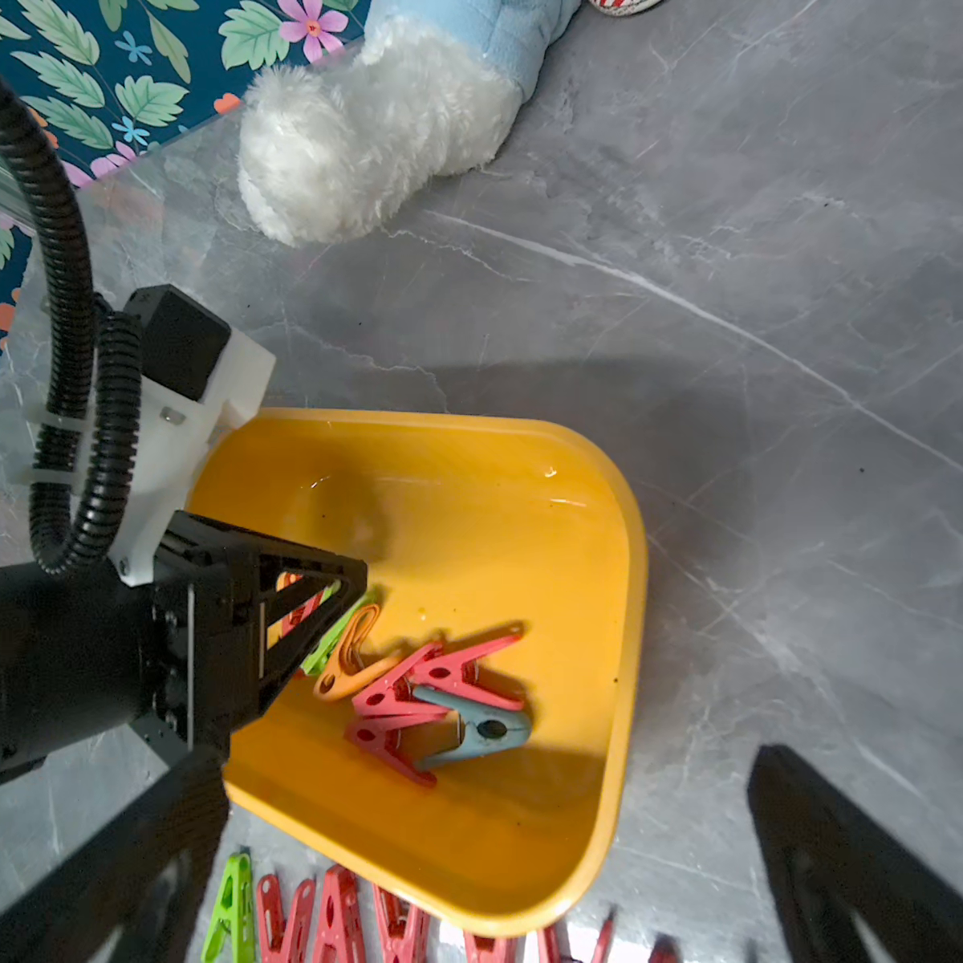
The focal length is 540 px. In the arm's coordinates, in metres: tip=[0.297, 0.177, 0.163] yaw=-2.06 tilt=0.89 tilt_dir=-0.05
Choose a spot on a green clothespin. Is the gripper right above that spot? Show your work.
Green clothespin: pixel (233, 911)
Spot straight below the gripper: (643, 713)
Offset right in the image ≈ -0.216 m
Offset up in the image ≈ -0.098 m
Image right, in the arm's axes = (cos(yaw), sin(yaw)) = (cos(-2.06), sin(-2.06)) = (-0.470, -0.883)
Image up, in the arm's axes = (-sin(yaw), cos(yaw)) = (0.883, -0.470)
Move = offset right × image right + offset up × image up = -0.216 × (-0.470, -0.883) + (-0.098) × (0.883, -0.470) = (0.015, 0.237) m
Goal = tip + move = (0.297, 0.177) + (0.015, 0.237) = (0.312, 0.414) m
Length of the move = √(0.015² + 0.237²) = 0.237 m
Lined up (within 0.02 m)? 0.237 ≥ 0.02, so no
